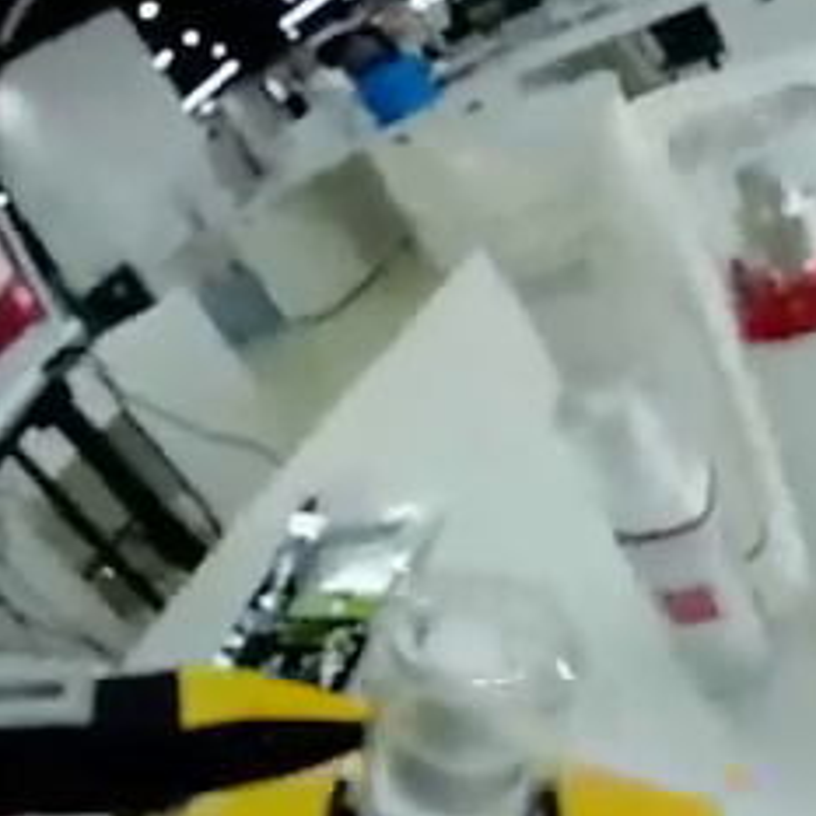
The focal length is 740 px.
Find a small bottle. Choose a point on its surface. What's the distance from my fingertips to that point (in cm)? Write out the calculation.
Where the fingertips would meet: pixel (508, 749), depth ≈ 12.8 cm
Small bottle: pixel (660, 481), depth ≈ 17.7 cm
Ahead = object depth - fingertip depth = 17.7 - 12.8 = 4.9 cm
Right of the fingertips ≈ 4.2 cm
Down from the fingertips ≈ -4.8 cm
Total distance = √(ahead² + right² + down²) = √(4.9² + 4.2² + (-4.8)²) = 8.0 cm
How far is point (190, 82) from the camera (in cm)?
453.1
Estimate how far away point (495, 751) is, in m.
0.096
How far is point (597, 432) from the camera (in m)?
0.178
